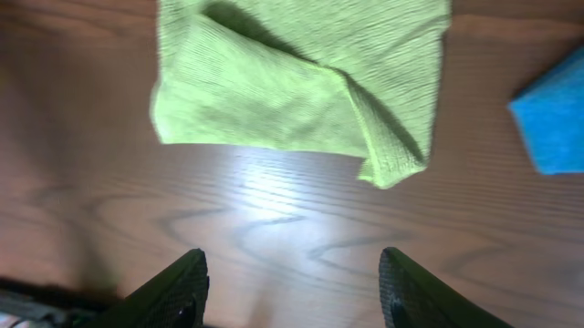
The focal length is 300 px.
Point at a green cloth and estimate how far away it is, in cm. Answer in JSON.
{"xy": [295, 74], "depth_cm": 24.6}
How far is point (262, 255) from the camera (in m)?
0.351
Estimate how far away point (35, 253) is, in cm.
45.6
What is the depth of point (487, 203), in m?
0.268
